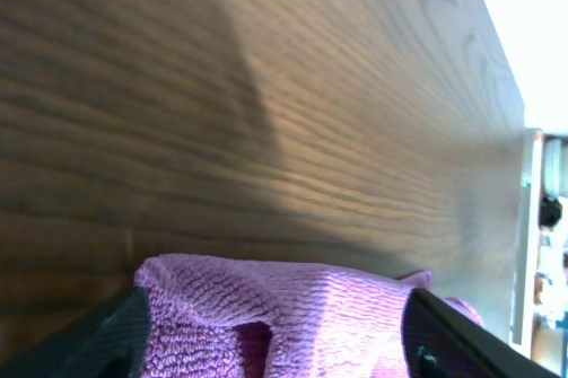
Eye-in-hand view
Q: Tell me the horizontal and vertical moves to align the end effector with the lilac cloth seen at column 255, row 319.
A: Just 0.4 cm to the left and 1.9 cm down.
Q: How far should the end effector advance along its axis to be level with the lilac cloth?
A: Roughly 1.2 cm.
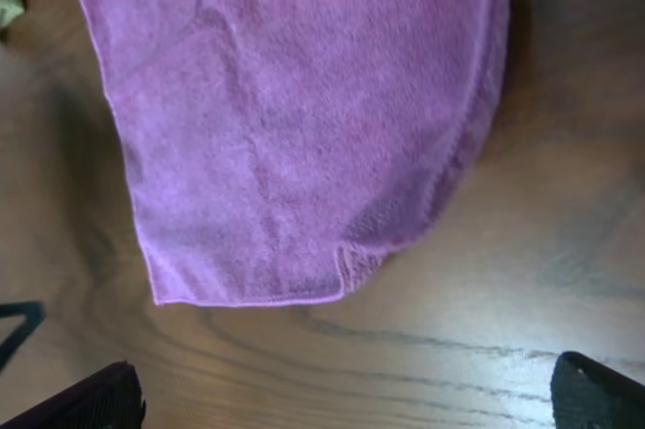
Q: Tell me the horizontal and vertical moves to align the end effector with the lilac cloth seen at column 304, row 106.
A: Just 1.7 cm to the left and 4.2 cm up.
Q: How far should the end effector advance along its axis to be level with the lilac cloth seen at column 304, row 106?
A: Roughly 14.2 cm.
